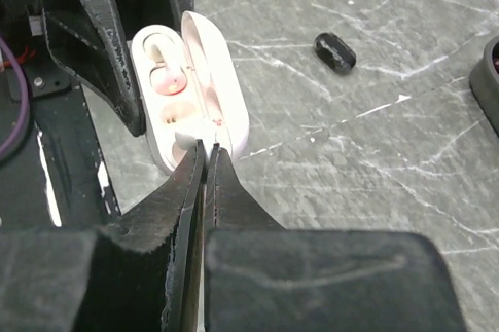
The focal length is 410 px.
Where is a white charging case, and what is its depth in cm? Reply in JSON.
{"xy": [209, 113], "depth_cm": 16.7}
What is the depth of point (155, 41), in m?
0.175
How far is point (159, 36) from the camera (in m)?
0.176
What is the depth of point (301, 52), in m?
0.589
